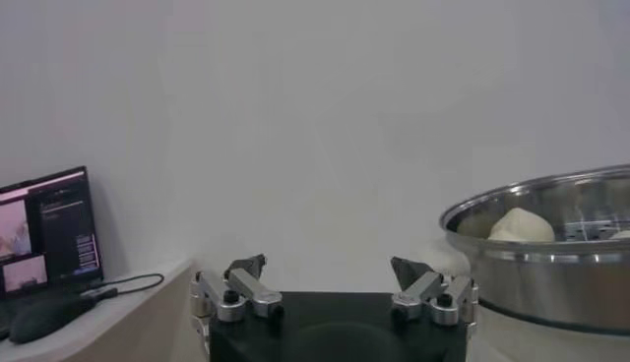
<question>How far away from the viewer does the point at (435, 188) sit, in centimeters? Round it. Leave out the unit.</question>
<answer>68</answer>
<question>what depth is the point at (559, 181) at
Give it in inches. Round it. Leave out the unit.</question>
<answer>18</answer>
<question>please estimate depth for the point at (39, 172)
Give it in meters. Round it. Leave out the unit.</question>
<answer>0.73</answer>
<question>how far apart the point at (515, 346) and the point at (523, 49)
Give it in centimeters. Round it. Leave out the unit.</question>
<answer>59</answer>
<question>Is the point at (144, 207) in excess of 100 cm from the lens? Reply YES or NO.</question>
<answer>NO</answer>
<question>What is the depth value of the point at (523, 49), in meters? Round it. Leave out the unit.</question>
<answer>0.65</answer>
